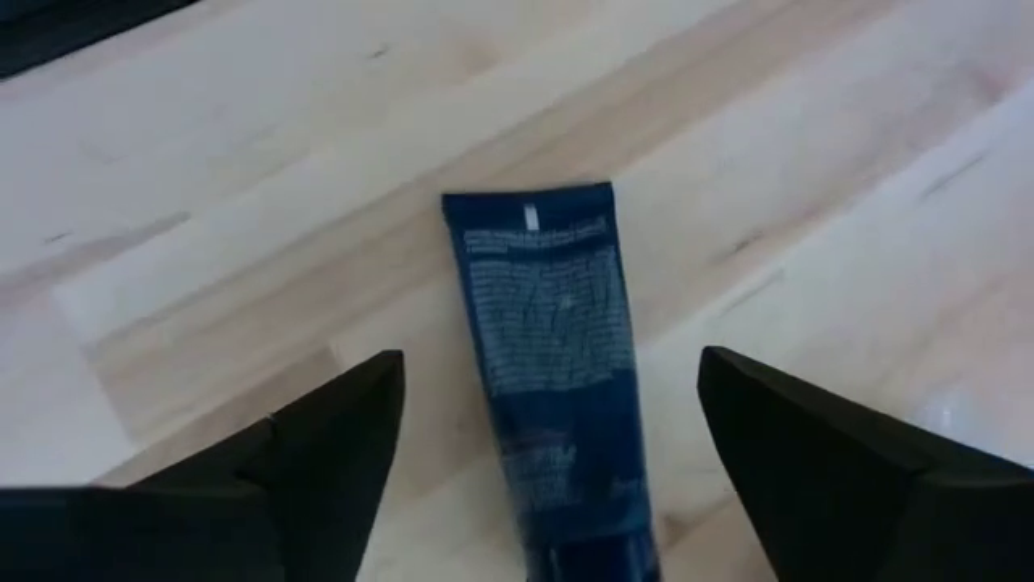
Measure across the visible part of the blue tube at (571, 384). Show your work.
Actual size ≈ 3.5 cm
Endpoints: (487, 395), (635, 376)
Size in the image = √((635 − 487)² + (395 − 376)²) = 149 px
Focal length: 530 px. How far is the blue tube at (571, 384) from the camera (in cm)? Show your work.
Distance = focal length × actual size / size in the image = 530 × 3.5 / 149 = 12.4 cm
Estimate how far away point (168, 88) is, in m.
0.131
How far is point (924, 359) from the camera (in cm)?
15.0
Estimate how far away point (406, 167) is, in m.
0.137
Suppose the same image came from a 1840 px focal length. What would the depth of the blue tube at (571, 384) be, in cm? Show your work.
Distance = focal length × actual size / size in the image = 1840 × 3.5 / 149 = 43.2 cm
